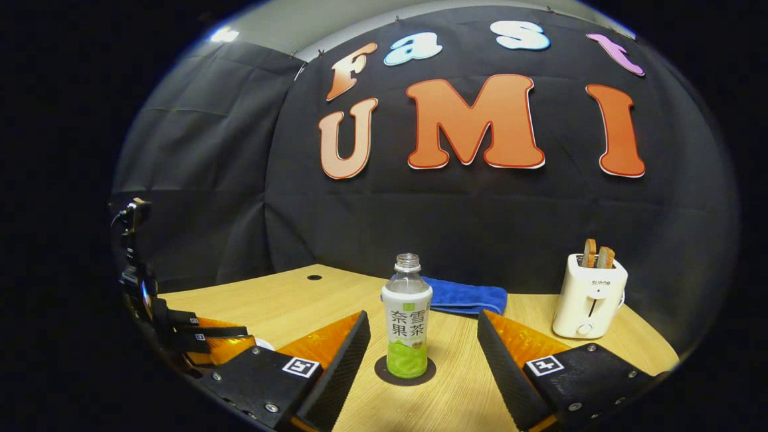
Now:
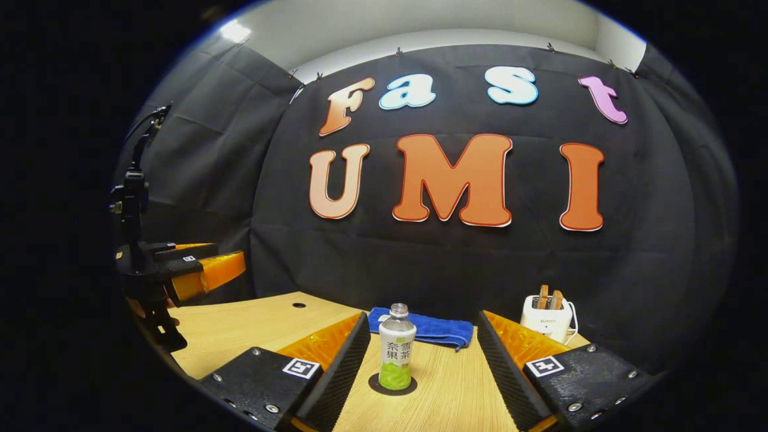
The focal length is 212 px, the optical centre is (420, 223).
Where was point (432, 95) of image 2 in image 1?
[439, 47]
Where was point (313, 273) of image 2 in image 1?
[330, 242]
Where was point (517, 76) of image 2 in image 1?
[524, 28]
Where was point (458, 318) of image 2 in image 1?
[490, 282]
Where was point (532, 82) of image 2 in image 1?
[541, 32]
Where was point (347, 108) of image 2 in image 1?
[352, 71]
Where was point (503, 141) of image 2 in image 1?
[523, 80]
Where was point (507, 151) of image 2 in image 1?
[529, 90]
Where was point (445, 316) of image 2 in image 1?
[475, 280]
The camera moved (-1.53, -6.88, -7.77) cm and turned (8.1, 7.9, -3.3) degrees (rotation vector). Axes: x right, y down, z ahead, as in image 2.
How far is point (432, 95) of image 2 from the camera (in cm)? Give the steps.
Match in image 1: (439, 47)
Lens distortion: too large to triangulate
Depth ≈ 63.1 cm
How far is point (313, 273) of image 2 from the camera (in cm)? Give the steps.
Match in image 1: (330, 242)
Lens distortion: too large to triangulate
Depth ≈ 69.7 cm
